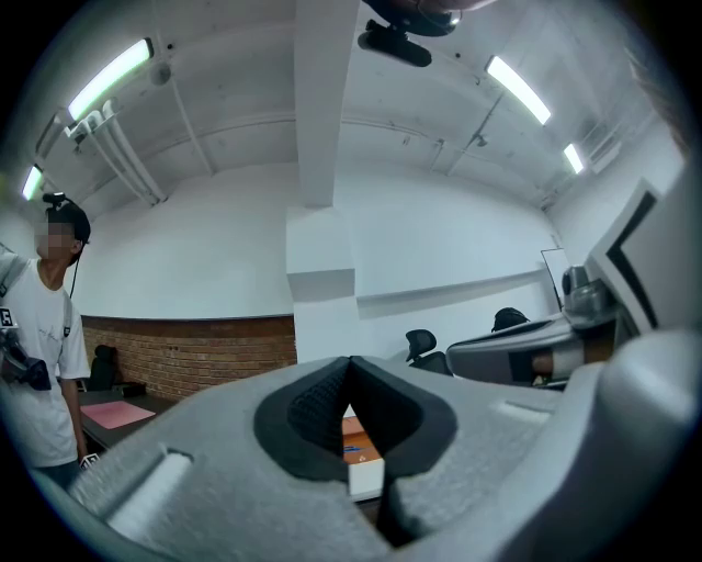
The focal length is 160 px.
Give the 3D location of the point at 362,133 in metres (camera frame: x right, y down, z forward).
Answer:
(0.139, -1.611, 1.474)

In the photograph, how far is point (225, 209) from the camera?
127.8cm

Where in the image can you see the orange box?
(353, 431)

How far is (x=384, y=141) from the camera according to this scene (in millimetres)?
1574

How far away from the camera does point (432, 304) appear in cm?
138.9

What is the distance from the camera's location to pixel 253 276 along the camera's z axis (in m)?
1.106

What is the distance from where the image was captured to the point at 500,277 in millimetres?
1483

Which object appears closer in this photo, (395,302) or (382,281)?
(382,281)

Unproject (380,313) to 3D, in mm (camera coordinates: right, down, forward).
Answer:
(240, 275, 1291)

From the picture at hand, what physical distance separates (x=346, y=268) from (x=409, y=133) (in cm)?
184.6

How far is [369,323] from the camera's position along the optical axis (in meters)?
1.250

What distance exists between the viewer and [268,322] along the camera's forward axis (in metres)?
1.141

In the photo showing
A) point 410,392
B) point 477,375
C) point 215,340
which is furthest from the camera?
point 215,340

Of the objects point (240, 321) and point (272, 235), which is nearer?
point (240, 321)

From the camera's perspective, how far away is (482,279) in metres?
1.404

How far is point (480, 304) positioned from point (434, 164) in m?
1.914

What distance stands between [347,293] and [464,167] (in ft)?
8.653

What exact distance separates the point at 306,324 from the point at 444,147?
101.97 inches
